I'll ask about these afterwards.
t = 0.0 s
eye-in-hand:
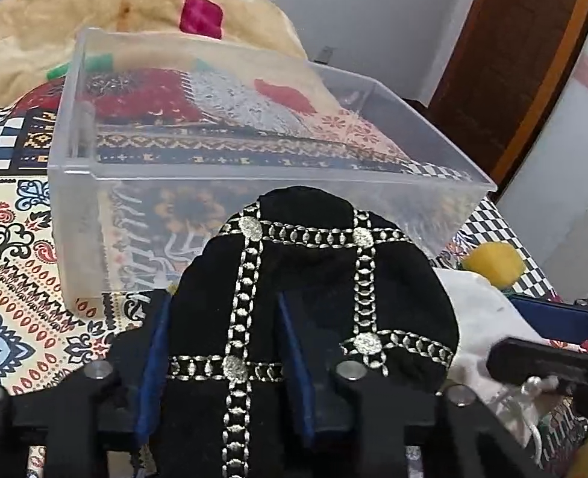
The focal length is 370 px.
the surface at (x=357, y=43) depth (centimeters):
172.2
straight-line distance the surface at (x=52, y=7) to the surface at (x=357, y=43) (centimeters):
161.3
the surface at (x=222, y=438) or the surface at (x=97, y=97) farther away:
surface at (x=97, y=97)
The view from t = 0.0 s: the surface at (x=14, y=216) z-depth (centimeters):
15.5
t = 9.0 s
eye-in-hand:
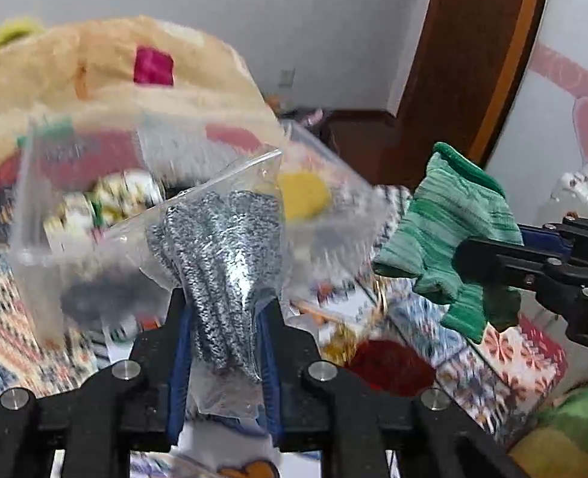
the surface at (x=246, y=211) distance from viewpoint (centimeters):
13.1
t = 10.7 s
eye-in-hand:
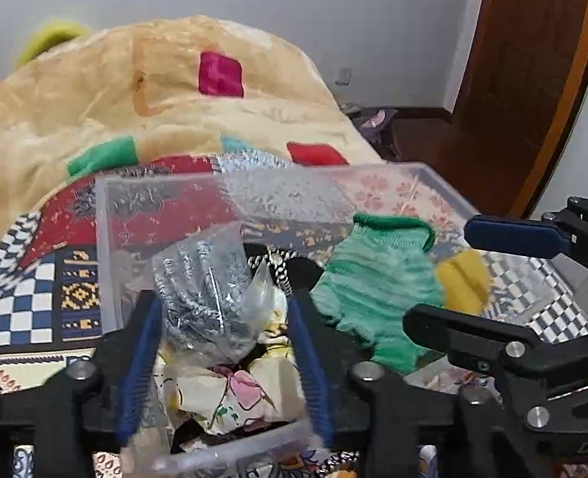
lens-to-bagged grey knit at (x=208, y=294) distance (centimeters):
15.6
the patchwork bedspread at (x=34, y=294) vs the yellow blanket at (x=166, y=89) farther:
yellow blanket
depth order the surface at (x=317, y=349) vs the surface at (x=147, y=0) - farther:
surface at (x=147, y=0)
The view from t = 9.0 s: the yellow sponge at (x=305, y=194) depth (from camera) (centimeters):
26.6
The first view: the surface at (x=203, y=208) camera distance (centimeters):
13.0
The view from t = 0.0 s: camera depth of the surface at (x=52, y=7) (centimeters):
43.5
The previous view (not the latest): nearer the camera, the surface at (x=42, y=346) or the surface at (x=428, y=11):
surface at (x=42, y=346)
